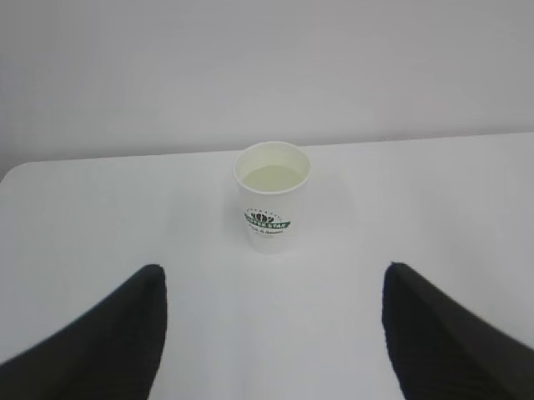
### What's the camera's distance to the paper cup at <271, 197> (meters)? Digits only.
0.405

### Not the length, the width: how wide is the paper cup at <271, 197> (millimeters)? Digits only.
66

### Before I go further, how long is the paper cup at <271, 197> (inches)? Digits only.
5.1

